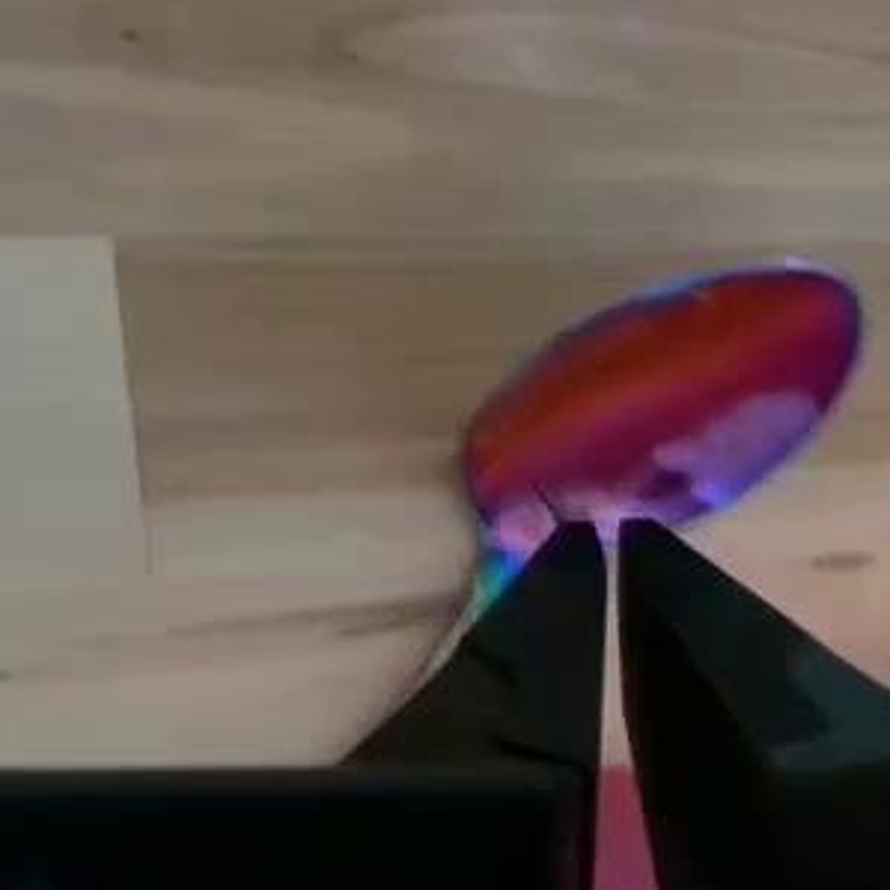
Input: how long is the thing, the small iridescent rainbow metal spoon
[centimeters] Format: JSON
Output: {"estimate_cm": 5.5}
